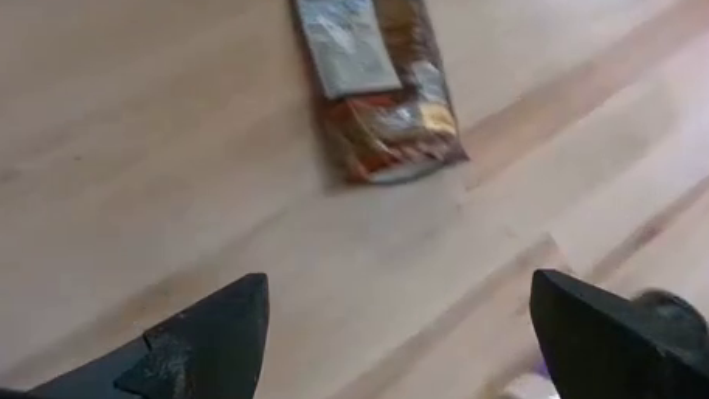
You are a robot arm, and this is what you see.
[request] I want to know how far the point at (542, 227) is from the camera.
[reply] 11.5 inches.
[request] Looking at this photo, is the point at (537, 247) or the point at (272, 360) farther from where the picture was taken?
[reply] The point at (537, 247).
[request] Estimate how far from the lens the point at (148, 79) is.
[reply] 9.3 inches.
[request] Say the depth of the point at (360, 151).
[reply] 9.8 inches.
